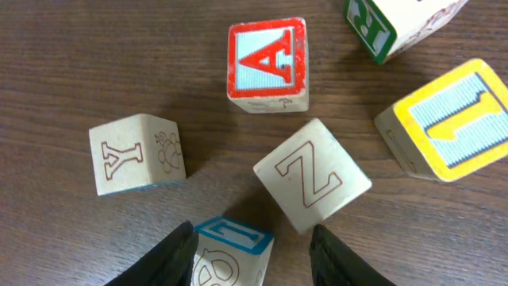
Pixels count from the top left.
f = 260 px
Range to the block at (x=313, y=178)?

3.5 inches.

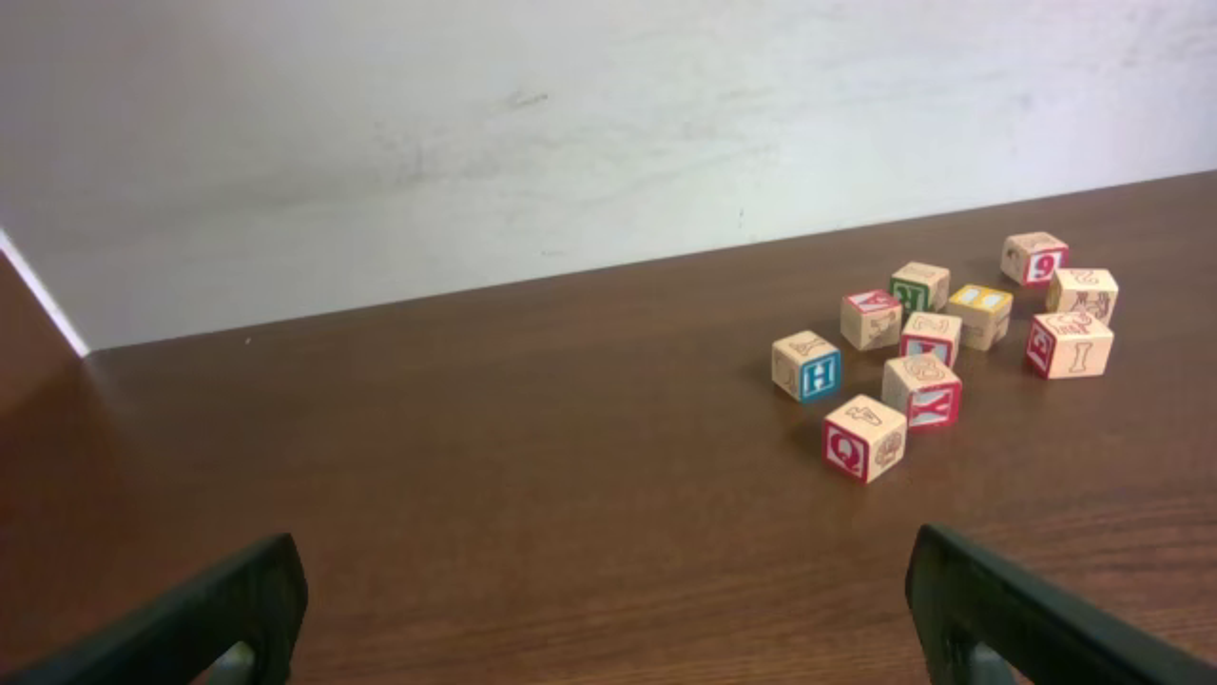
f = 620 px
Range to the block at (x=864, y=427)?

12.7 inches.

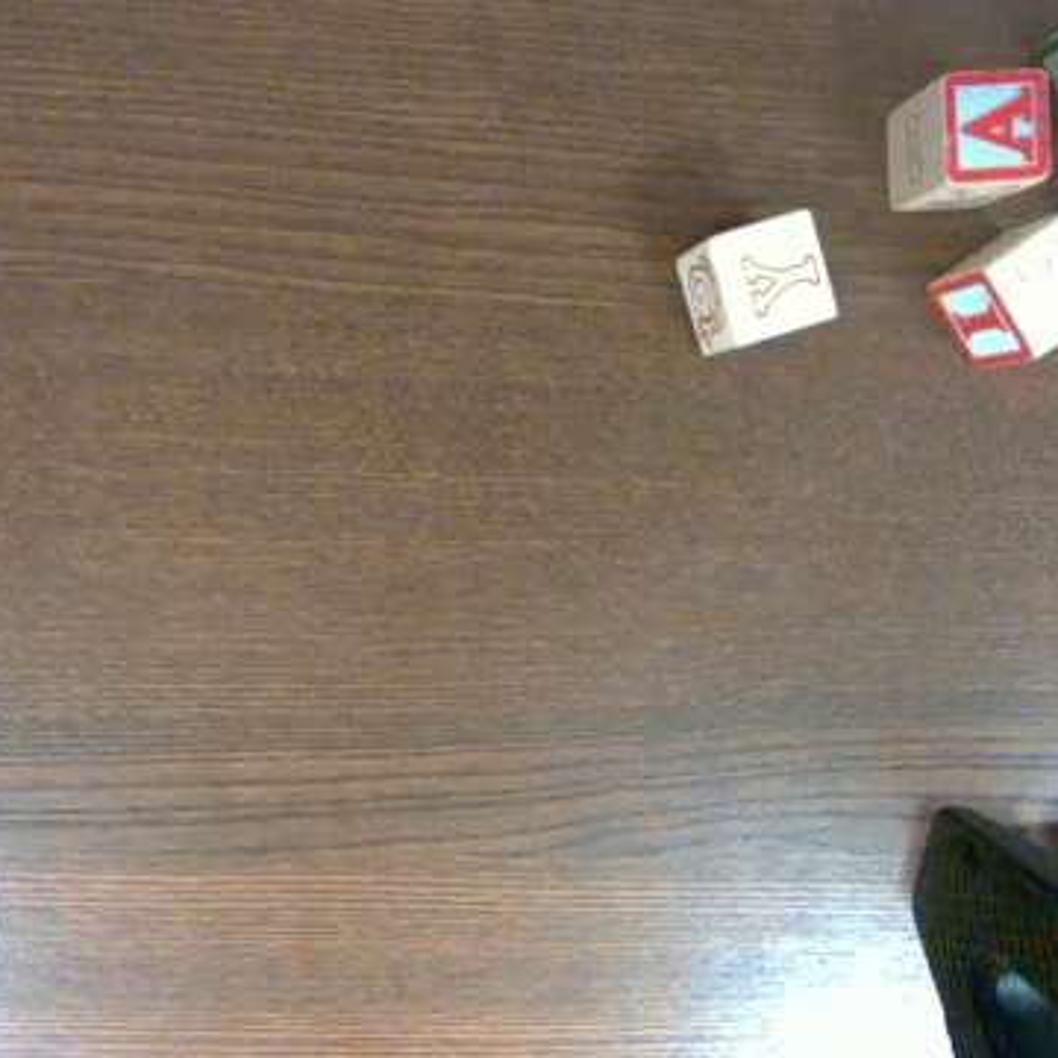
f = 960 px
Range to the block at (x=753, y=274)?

10.1 inches.

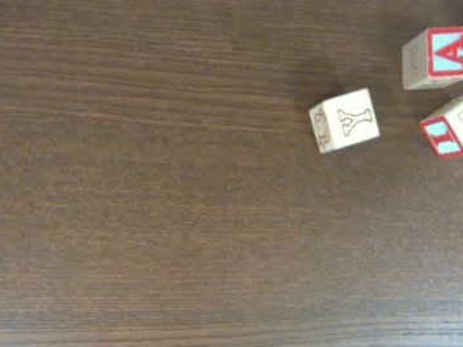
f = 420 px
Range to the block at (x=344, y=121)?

10.1 inches.

